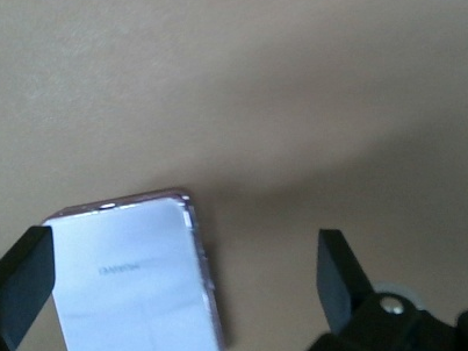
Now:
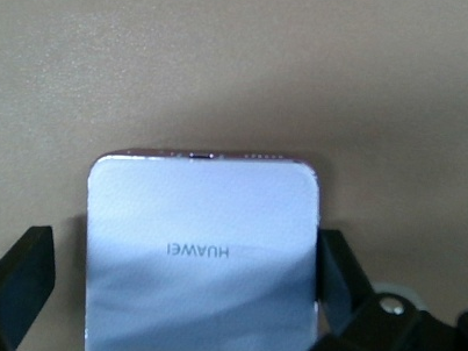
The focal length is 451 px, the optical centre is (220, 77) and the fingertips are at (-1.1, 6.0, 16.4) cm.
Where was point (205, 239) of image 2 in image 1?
[122, 261]
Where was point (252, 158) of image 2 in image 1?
[141, 200]
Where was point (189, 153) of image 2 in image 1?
[100, 206]
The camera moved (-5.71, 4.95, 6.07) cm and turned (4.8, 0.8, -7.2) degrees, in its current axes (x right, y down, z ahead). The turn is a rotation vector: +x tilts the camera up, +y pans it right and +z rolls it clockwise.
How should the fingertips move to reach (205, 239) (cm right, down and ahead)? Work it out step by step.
Match in image 1: (122, 261)
Lens distortion: small
With the camera's turn undone = (122, 261) rotated by (-4.8, -0.8, 7.2) degrees = (86, 292)
Disparity in x = 86 − 205 = -119 px
Pixels from centre = 86 − 220 = -134 px
Depth = (focal length × move right − pixels from centre × move ahead) / disparity = (451 × (-5.71) − (-134) × 6.07) / (-119) = (-2575.21 − (-813.38)) / (-119) = -1761.83 / (-119) = 14.8 cm
Right of the camera = (x − centre x) × depth / focal length = (205 − 220) × 14.8 / 451 = -0.5 cm
Down from the camera = (y − centre y) × depth / focal length = (239 − 77) × 14.8 / 451 = 5.3 cm
Offset = (right, down, depth) − fingertips = (-0.5, 5.3, 14.8) − (-1.1, 6.0, 16.4) = (0.6, -0.7, -1.6) cm
Between the fingers? yes
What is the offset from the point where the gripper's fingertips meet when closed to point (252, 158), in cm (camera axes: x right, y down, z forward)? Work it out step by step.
Match in image 1: (141, 200)
Lens distortion: small
With the camera's turn undone = (141, 200) rotated by (-4.8, -0.8, 7.2) degrees = (115, 230)
Disparity in x = 115 − 252 = -137 px
Pixels from centre = 115 − 220 = -105 px
Depth = (focal length × move right − pixels from centre × move ahead) / disparity = (451 × (-5.71) − (-105) × 6.07) / (-137) = (-2575.21 − (-637.35)) / (-137) = -1937.86 / (-137) = 14.1 cm
Right of the camera = (x − centre x) × depth / focal length = (252 − 220) × 14.1 / 451 = 1.0 cm
Down from the camera = (y − centre y) × depth / focal length = (158 − 77) × 14.1 / 451 = 2.5 cm
Offset = (right, down, depth) − fingertips = (1.0, 2.5, 14.1) − (-1.1, 6.0, 16.4) = (2.1, -3.5, -2.3) cm
Between the fingers? no
